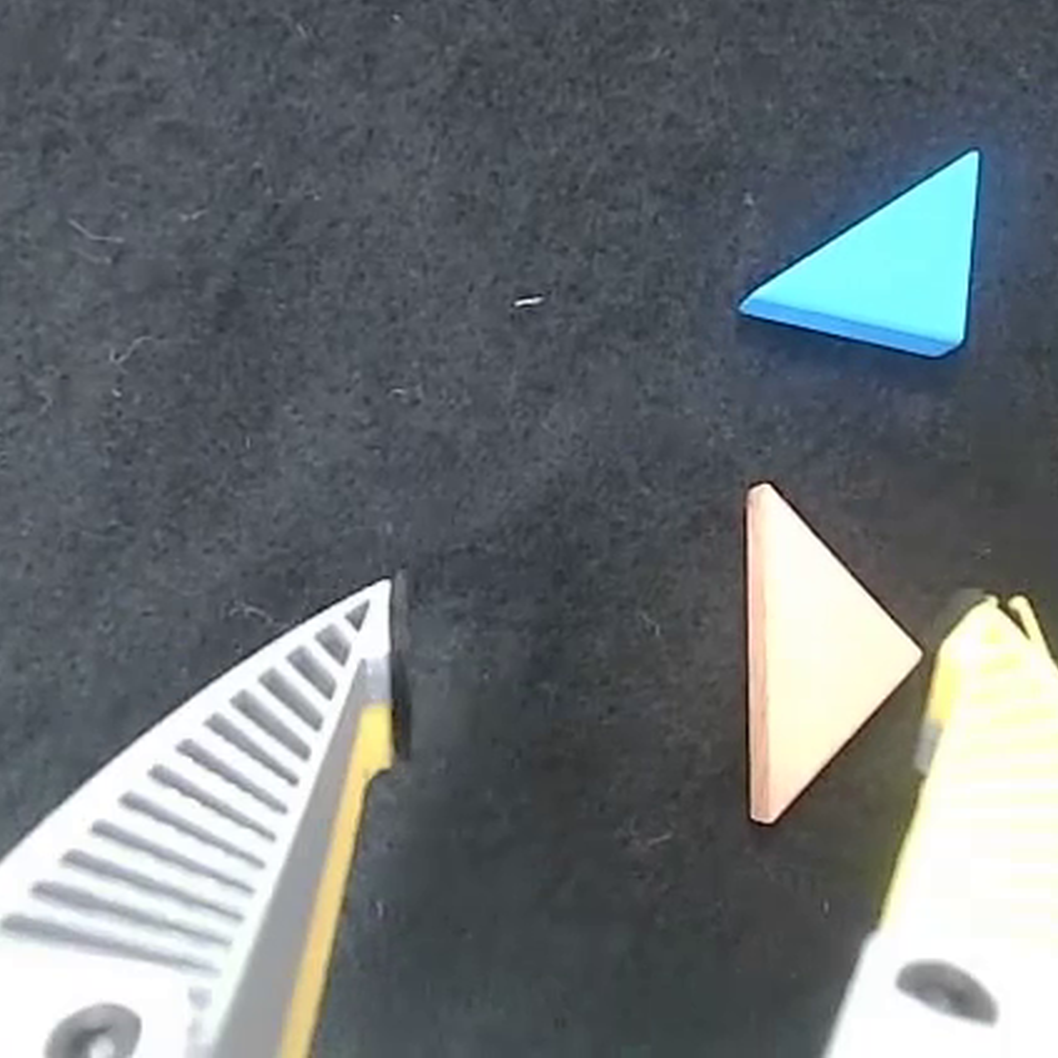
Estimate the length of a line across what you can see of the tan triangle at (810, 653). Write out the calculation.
True span ≈ 2.5 cm
Edge pixels: (747, 653), (922, 653)
Span in the image = 922 − 747 = 175 px
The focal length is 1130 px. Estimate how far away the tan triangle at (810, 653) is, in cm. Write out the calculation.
Distance = focal length × true span ÷ span in the image = 1130 × 2.5 ÷ 175 = 16.1 cm
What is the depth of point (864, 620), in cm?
16.6
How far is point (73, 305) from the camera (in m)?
0.17
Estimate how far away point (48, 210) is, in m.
0.17
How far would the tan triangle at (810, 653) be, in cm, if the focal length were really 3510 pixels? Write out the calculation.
Distance = focal length × true span ÷ span in the image = 3510 × 2.5 ÷ 175 = 50.1 cm
